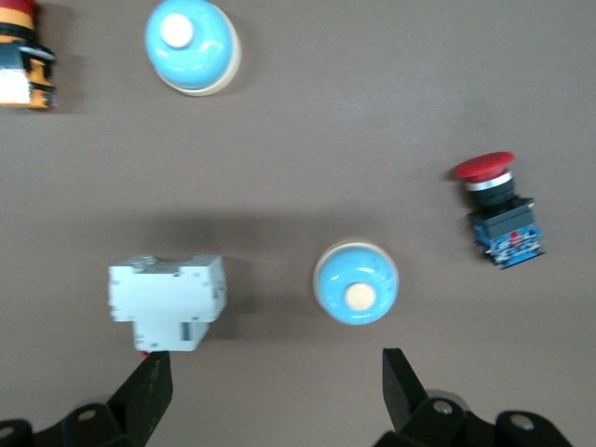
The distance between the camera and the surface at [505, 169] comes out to twenty-five centimetres.
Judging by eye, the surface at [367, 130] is twenty-seven centimetres from the camera.
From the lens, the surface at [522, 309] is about twenty-nine centimetres away.
